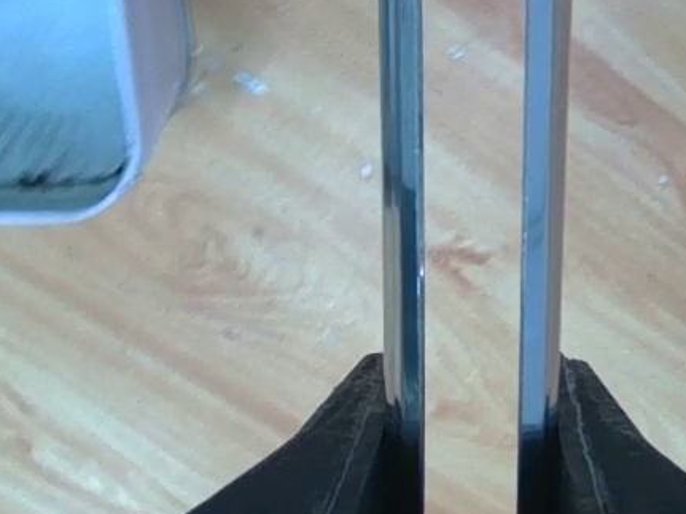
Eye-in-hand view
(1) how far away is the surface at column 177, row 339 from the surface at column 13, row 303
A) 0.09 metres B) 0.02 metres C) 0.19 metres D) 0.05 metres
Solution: D
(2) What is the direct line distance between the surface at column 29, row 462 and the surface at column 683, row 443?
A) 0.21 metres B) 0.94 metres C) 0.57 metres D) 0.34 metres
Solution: A
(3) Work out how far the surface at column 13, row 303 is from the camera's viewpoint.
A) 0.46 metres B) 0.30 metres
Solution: B
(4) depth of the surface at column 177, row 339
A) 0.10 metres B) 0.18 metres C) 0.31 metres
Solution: C
